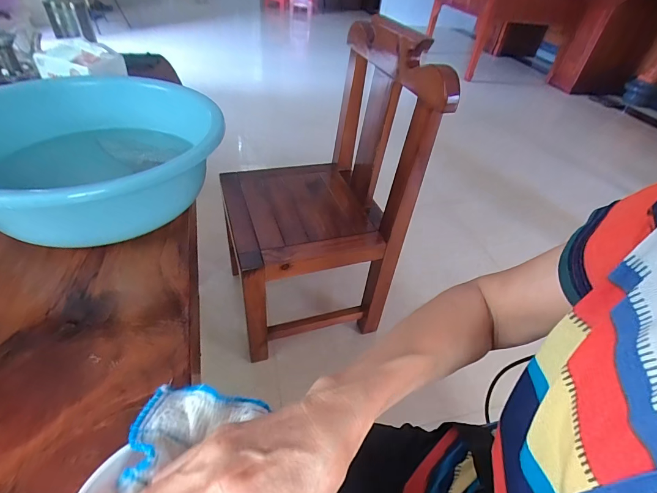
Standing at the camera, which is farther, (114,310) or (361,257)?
(361,257)

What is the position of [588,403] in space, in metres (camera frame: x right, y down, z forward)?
(0.157, 0.094, 0.212)

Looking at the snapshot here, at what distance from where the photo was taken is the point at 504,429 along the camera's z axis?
305 millimetres

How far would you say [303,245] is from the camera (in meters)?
0.881

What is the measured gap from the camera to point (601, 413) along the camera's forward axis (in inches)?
7.90

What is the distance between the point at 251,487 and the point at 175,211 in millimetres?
345

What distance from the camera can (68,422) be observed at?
11.13 inches

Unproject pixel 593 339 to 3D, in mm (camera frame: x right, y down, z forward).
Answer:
(175, 61, 231)

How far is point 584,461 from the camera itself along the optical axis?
8.11 inches

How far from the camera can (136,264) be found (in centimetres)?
41.0

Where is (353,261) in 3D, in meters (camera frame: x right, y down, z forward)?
(0.066, 0.039, 0.921)

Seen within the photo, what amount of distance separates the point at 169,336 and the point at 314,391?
17.8 cm

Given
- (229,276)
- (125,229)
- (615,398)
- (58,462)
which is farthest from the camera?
(229,276)

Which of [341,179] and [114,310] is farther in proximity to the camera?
[341,179]

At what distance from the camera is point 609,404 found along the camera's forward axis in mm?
198

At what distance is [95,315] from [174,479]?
0.229 metres

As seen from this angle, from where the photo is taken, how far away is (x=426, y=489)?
1.176ft

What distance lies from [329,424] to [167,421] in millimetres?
114

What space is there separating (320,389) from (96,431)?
0.185 meters

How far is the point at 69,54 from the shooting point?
69.3 centimetres

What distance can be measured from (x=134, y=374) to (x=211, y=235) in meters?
1.228

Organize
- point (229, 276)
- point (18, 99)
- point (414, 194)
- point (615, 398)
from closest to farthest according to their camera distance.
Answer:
point (615, 398) → point (18, 99) → point (414, 194) → point (229, 276)

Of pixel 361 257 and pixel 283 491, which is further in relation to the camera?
pixel 361 257
